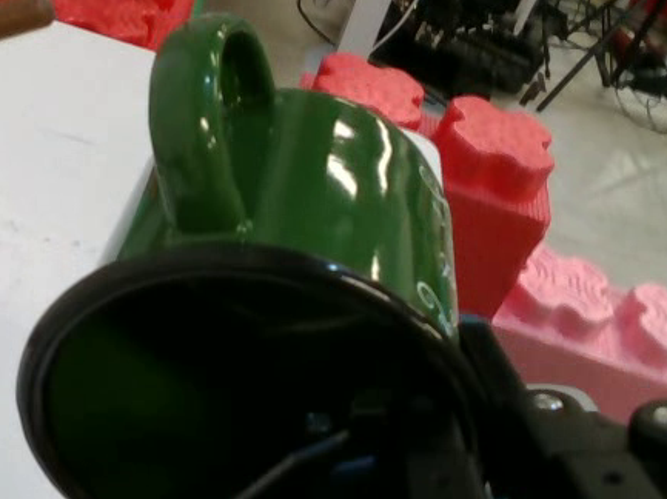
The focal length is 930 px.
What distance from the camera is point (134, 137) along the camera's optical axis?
72.7 cm

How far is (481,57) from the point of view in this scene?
213.3cm

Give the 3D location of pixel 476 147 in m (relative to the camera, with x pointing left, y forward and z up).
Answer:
(-0.151, 0.990, 0.108)

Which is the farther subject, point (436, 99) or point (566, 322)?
point (436, 99)

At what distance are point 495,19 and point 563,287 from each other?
1.225 metres

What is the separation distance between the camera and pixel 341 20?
7.780 feet

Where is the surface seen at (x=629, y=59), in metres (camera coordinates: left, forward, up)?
(-0.769, 2.479, 0.498)

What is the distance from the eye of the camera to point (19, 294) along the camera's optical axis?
56.4 centimetres

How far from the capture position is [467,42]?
2.134 metres

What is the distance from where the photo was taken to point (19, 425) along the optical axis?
49.2 cm

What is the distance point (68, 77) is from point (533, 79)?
1801 millimetres

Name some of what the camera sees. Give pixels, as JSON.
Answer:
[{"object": "green mug", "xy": [298, 217]}]

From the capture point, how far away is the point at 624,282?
1.983m

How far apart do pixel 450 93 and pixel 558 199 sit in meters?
0.348

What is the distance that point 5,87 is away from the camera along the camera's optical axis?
0.723m

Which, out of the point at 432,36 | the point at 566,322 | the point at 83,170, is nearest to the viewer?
the point at 83,170

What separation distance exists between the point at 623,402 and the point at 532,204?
304 millimetres

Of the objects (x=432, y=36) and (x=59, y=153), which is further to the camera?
(x=432, y=36)
